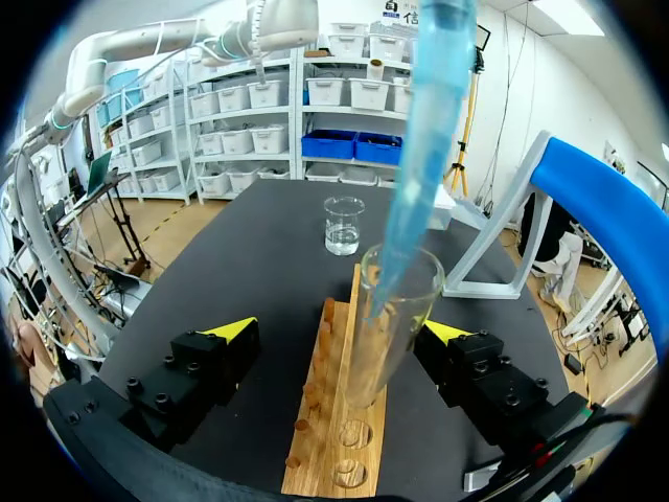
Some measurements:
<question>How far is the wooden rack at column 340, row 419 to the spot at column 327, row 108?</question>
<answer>178.5 centimeters</answer>
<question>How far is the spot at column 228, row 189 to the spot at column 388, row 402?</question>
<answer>235.5 centimeters</answer>
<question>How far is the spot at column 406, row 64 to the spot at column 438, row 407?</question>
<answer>181.7 centimeters</answer>
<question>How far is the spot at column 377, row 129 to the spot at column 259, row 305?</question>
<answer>215.2 centimeters</answer>
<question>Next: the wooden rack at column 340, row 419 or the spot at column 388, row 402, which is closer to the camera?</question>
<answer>The wooden rack at column 340, row 419</answer>
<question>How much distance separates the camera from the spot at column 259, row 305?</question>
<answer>28.1 centimeters</answer>
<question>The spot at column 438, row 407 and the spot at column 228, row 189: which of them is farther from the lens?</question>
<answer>The spot at column 228, row 189</answer>
